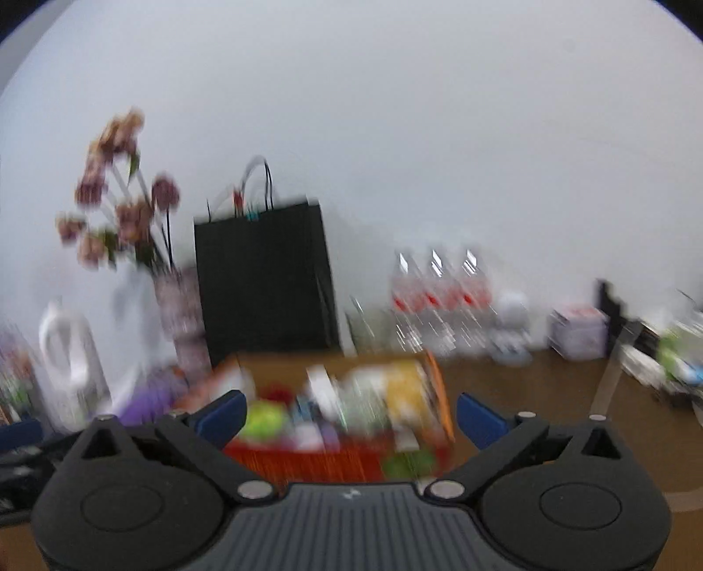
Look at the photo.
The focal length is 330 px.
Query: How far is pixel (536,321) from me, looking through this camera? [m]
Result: ~0.611 m
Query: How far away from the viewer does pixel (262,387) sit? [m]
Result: ~0.544 m
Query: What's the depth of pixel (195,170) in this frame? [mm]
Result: ~654 mm
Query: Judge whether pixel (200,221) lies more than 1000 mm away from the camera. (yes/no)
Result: no
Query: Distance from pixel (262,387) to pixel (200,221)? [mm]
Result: ~341 mm
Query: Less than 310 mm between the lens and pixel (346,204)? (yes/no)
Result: no
